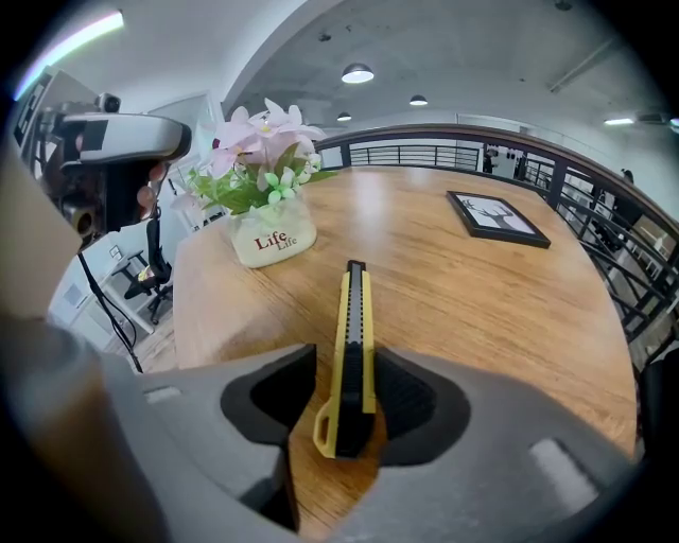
Query: distance from the point at [227, 307] to the point at [329, 187] in mm? Leave out the unit.
Result: 506
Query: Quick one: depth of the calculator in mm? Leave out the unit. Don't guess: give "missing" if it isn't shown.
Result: missing
Query: Point to a yellow-and-black utility knife. Don't guess: give "missing" if it isn't shown.
Result: [357, 309]
